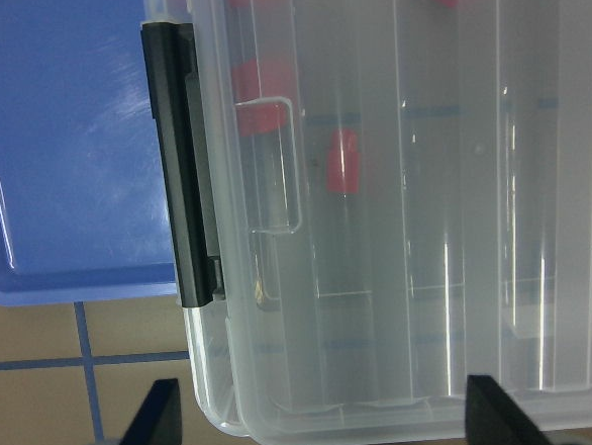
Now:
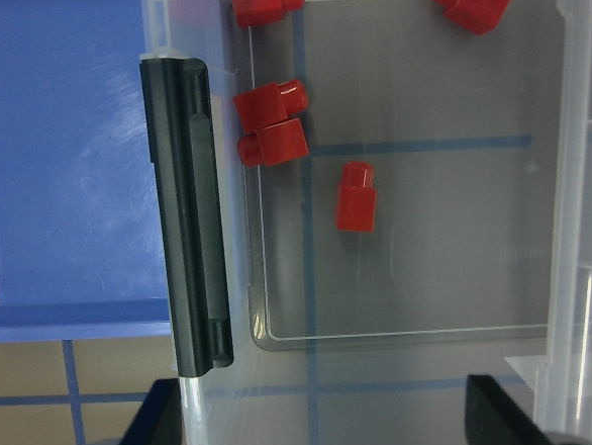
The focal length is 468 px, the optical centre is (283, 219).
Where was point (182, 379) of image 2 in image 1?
[185, 310]
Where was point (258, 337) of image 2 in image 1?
[258, 299]
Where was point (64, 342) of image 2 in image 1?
[76, 304]
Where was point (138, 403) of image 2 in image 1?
[147, 363]
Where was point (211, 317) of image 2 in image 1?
[210, 254]
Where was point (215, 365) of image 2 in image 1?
[214, 298]
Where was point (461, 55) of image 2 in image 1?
[435, 27]
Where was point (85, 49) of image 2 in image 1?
[90, 32]
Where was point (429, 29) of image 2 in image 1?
[405, 4]
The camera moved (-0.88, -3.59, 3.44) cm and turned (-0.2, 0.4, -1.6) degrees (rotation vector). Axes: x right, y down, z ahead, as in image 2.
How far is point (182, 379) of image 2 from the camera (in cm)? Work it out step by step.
Same point in image 1: (185, 310)
Lens distortion: small
Corrected for the turn = (185, 310) rotated by (0.2, -0.4, 1.6) degrees = (179, 306)
Parallax in y = 306 - 379 = -73 px
Pixels from centre = 306 - 219 = 87 px
Depth = (focal length * move down - pixels from centre * move ahead) / parallax = (468 * (-3.59) - 87 * 3.44) / (-73) = (-1680.12 - 299.28) / (-73) = -1979.4 / (-73) = 27.1 cm
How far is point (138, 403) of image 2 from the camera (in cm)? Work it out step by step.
Same point in image 1: (147, 363)
Lens distortion: small
Corrected for the turn = (147, 363) rotated by (0.2, -0.4, 1.6) degrees = (140, 358)
Parallax in y = 358 - 403 = -45 px
Pixels from centre = 358 - 219 = 139 px
Depth = (focal length * move down - pixels from centre * move ahead) / parallax = (468 * (-3.59) - 139 * 3.44) / (-45) = (-1680.12 - 478.16) / (-45) = -2158.28 / (-45) = 48.0 cm
